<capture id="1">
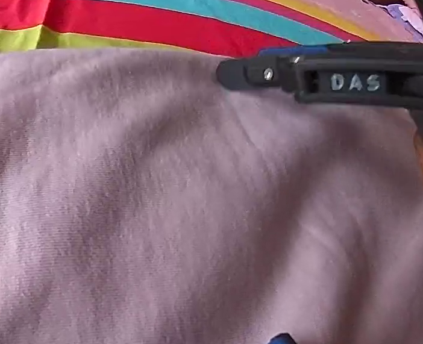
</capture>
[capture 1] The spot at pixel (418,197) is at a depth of 239 millimeters.
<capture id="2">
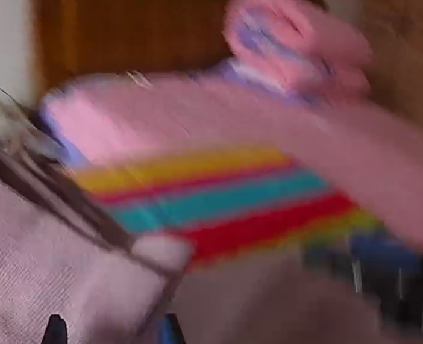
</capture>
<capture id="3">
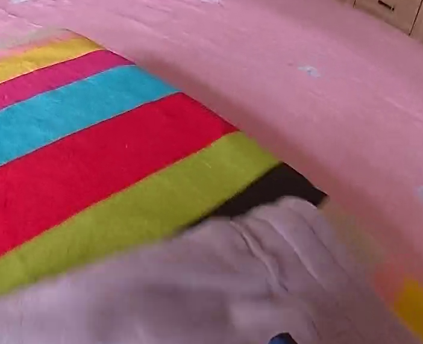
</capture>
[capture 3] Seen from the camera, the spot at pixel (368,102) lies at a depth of 633 millimeters.
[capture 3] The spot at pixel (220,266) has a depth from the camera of 167 millimeters.
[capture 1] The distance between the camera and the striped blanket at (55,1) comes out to 246 millimeters.
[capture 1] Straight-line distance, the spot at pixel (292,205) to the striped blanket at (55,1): 223 millimeters.
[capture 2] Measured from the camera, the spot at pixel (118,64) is 1221 millimeters away.
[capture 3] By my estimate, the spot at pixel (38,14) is 707 millimeters from the camera.
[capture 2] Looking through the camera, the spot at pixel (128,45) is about 1210 millimeters away.
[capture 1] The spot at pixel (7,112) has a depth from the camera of 134 millimeters.
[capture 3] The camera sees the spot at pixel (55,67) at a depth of 296 millimeters.
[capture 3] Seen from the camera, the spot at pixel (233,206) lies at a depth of 214 millimeters.
